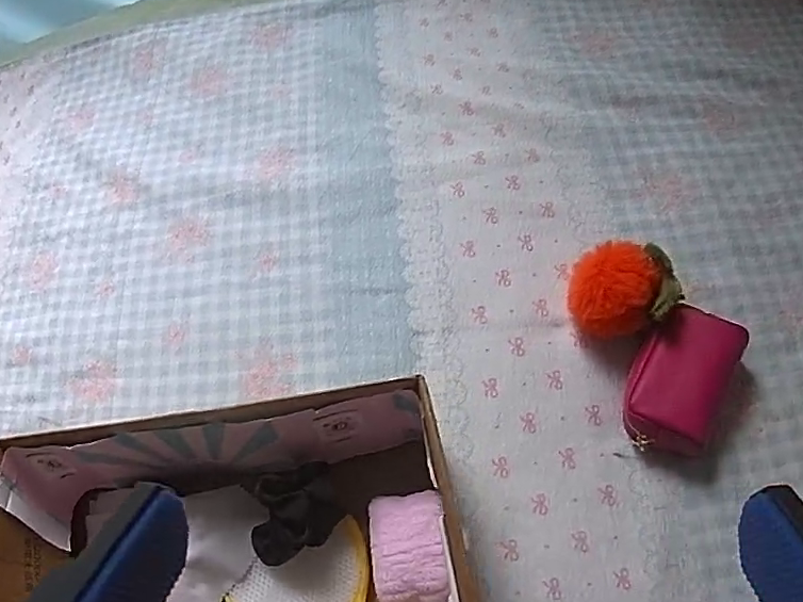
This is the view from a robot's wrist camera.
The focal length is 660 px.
If I poke the orange pompom on its left side, will it slide toward the centre of the photo?
(1) no
(2) yes
1
Trading the positions of the pink fluffy roll and the orange pompom, which of them, the orange pompom or the pink fluffy roll, moves to the right?
(1) the pink fluffy roll
(2) the orange pompom
1
Rejecting the object shown higher in the frame, which of the pink fluffy roll or the magenta pouch would be chosen?
(1) the magenta pouch
(2) the pink fluffy roll
2
From the camera's viewpoint, would 'go right of the pink fluffy roll' be a good hint for finding the magenta pouch?
(1) yes
(2) no
1
If you read the image row by row starting at the top edge, which of the magenta pouch or the pink fluffy roll comes up first?
(1) the pink fluffy roll
(2) the magenta pouch
2
